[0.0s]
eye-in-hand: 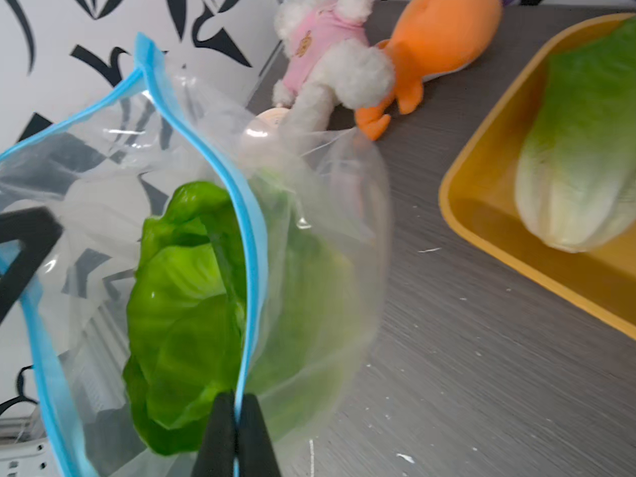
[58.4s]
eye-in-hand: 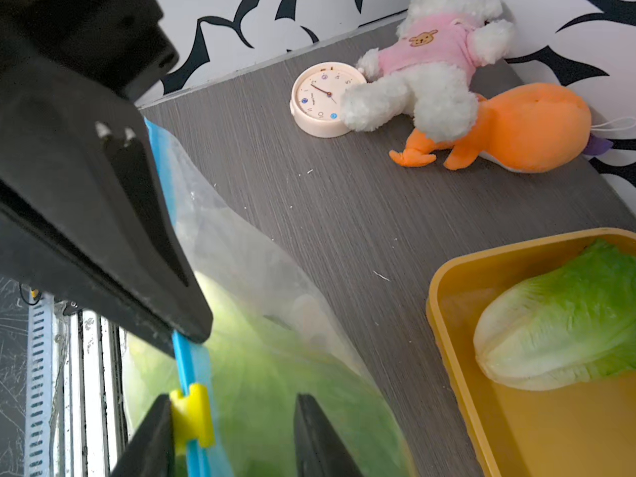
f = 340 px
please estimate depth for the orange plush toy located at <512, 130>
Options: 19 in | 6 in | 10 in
19 in
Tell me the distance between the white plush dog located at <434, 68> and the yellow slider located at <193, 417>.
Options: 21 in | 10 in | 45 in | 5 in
21 in
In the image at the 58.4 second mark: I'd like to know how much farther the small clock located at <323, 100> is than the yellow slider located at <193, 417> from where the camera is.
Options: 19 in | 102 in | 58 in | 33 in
19 in
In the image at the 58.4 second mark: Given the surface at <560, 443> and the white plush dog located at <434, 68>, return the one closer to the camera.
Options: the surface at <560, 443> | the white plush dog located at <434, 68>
the surface at <560, 443>
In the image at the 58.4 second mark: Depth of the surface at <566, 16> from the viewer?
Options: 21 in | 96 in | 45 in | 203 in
21 in
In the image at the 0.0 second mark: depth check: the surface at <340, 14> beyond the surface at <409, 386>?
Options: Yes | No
Yes
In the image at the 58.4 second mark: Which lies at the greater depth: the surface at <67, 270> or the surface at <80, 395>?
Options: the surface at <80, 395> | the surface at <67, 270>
the surface at <80, 395>
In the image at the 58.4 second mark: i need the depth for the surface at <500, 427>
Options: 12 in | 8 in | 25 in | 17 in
17 in
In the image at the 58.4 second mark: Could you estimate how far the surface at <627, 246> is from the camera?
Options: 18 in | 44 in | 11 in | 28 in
18 in
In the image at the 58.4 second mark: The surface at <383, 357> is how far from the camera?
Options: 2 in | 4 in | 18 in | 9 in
18 in
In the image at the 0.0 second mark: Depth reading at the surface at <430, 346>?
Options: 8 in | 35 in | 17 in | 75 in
17 in
